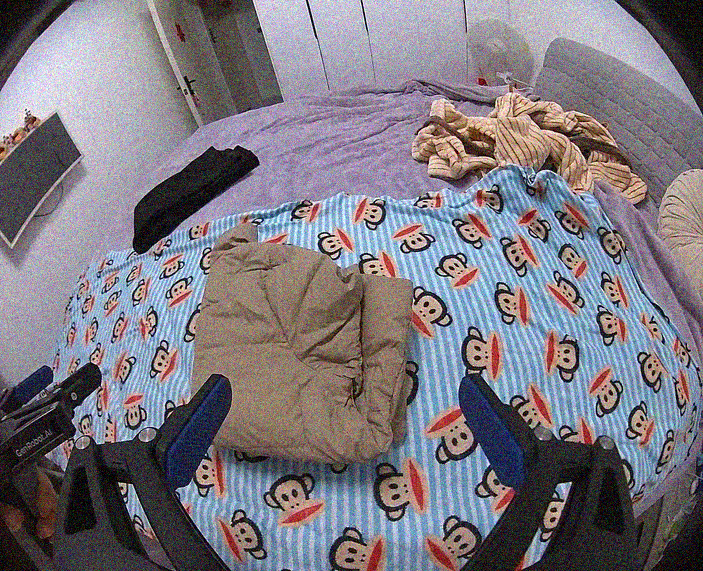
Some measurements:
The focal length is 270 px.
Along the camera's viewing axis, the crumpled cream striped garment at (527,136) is 43.3cm out.
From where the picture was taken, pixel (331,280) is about 32.7cm away.
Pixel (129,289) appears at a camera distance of 55.2cm.
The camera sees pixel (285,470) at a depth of 31.1cm.
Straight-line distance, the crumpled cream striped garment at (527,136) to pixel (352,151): 51.3cm.
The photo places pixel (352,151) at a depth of 74.2cm.
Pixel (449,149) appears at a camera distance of 57.5cm.
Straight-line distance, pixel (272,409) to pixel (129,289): 57.4cm.
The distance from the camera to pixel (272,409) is 29.1cm.
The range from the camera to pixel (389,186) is 62.9cm.
